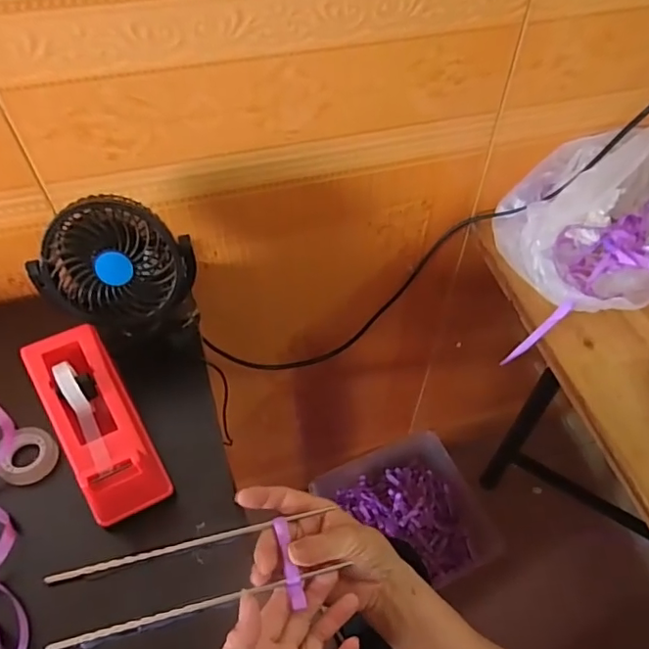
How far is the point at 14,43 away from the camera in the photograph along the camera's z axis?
1.446 feet

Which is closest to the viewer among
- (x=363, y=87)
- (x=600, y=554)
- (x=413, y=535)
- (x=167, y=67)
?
(x=167, y=67)

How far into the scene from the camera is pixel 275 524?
1.364 ft

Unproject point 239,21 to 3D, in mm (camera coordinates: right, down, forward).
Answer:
(-64, -230, 471)

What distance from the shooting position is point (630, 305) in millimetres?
538

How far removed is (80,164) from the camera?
1.698ft

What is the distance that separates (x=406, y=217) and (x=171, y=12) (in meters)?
0.328

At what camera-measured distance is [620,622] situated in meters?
1.185

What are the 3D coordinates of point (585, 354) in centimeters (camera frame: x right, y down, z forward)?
(27.8, 3.6, 56.6)

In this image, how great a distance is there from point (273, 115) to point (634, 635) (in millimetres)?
1357

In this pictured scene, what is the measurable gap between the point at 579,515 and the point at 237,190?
1.114 m

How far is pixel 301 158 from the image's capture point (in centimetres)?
57.7

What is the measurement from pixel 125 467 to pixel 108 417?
5.3cm

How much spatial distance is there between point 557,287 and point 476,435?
750 mm

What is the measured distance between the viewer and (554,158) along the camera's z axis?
0.652m

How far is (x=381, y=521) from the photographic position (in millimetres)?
1071

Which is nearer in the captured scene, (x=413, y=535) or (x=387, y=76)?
(x=387, y=76)

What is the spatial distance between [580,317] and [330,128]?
1.083 ft

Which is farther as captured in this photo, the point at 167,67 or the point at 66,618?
the point at 167,67

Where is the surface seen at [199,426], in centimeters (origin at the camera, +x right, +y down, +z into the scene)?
(-11.8, 10.0, 51.3)

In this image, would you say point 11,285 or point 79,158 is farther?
point 11,285

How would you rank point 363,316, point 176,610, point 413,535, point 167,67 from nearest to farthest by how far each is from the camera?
point 176,610
point 167,67
point 363,316
point 413,535

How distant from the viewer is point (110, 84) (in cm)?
47.9
